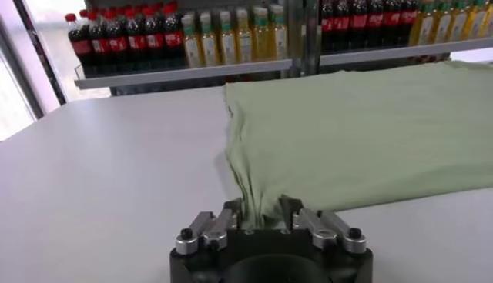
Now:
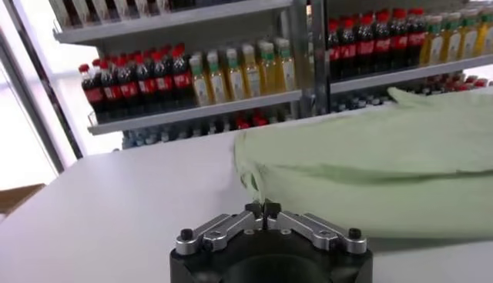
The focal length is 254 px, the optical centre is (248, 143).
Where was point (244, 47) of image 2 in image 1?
[238, 10]
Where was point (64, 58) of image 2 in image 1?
[50, 6]
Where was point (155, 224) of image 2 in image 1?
[141, 155]
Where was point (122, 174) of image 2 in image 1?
[110, 117]
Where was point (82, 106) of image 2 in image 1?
[67, 61]
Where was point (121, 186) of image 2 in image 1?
[109, 126]
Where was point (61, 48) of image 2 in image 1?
out of view
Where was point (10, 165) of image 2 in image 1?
out of view
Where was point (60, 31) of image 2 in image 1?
out of view
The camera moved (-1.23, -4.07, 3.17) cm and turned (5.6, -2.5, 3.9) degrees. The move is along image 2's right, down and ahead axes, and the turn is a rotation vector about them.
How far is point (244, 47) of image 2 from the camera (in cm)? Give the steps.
In image 1: (238, 10)
Lens distortion: small
With the camera's turn undone = (238, 10) rotated by (-5.6, 2.5, -3.9) degrees = (241, 41)
Parallax in y = 41 − 47 = -6 px, too small to triangulate
Depth by eye ≈ 103.7 cm
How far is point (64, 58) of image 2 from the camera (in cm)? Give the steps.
In image 1: (50, 6)
Lens distortion: small
With the camera's turn undone = (50, 6) rotated by (-5.6, 2.5, -3.9) degrees = (68, 52)
Parallax in y = 52 − 58 = -6 px, too small to triangulate
Depth by eye ≈ 143.1 cm
